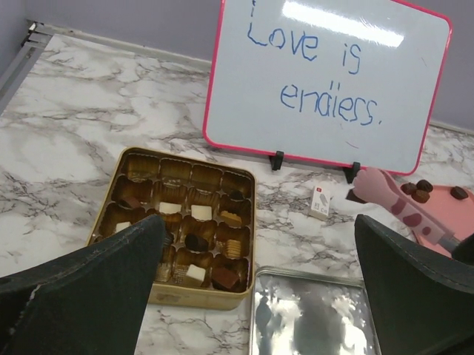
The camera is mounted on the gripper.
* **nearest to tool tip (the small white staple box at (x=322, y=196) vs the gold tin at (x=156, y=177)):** the gold tin
